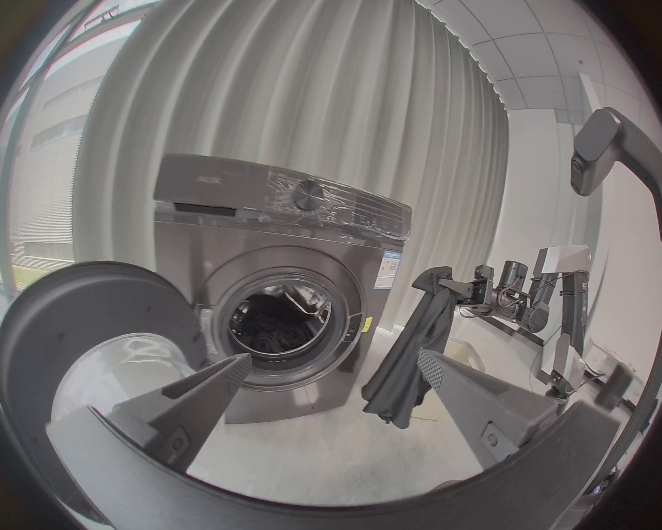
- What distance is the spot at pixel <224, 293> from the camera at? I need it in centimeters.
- Roughly 34.1 centimeters
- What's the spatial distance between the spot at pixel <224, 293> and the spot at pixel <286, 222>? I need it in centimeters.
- Roughly 19.7 centimeters
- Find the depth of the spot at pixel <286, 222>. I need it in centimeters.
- Roughly 33.3 centimeters
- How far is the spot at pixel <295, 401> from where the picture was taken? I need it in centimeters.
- Roughly 52.9 centimeters
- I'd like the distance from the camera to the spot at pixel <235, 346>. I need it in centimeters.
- Roughly 43.5 centimeters
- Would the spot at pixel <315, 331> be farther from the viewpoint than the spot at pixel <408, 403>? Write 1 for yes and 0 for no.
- 1
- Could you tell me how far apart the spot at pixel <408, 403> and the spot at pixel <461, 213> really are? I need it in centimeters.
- Roughly 150.9 centimeters
